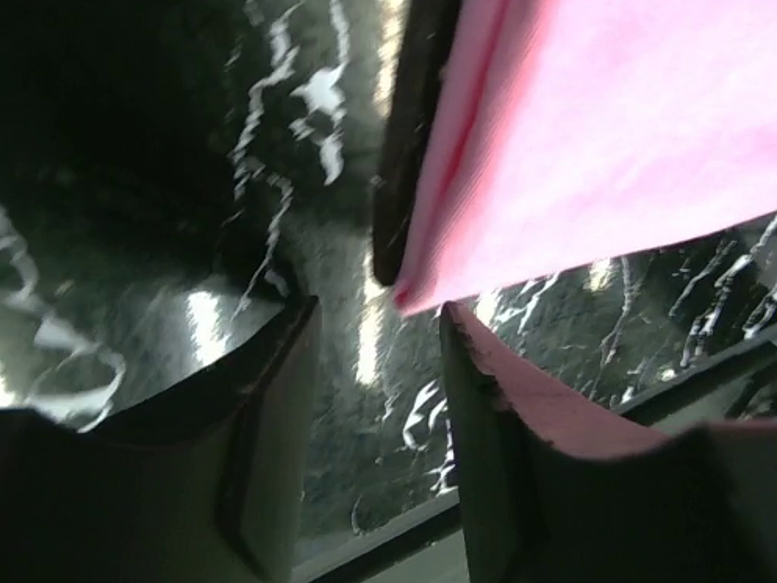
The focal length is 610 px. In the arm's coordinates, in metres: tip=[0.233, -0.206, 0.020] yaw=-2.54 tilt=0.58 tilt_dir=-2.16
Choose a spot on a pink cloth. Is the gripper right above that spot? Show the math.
Pink cloth: at (663, 78)
Going straight down, the gripper lands at: (352, 280)
Offset right in the picture ≈ 0.077 m
Offset up in the picture ≈ 0.047 m
Picture right, in the arm's axes = (cos(yaw), sin(yaw)) = (cos(-2.54), sin(-2.54)) = (-0.824, -0.566)
Picture up, in the arm's axes = (-sin(yaw), cos(yaw)) = (0.566, -0.824)
Move = offset right × picture right + offset up × picture up = 0.077 × (-0.824, -0.566) + 0.047 × (0.566, -0.824) = (-0.037, -0.082) m
Goal = tip + move = (0.233, -0.206) + (-0.037, -0.082) = (0.196, -0.288) m
Distance to move = √((-0.037)² + (-0.082)²) = 0.090 m
Lined up (within 0.02 m)? 0.090 ≥ 0.02, so no
